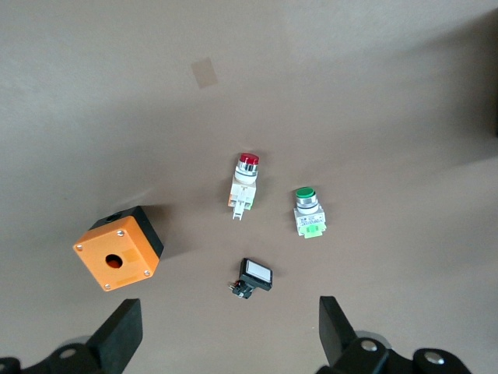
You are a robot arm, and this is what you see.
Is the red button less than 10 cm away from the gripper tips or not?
no

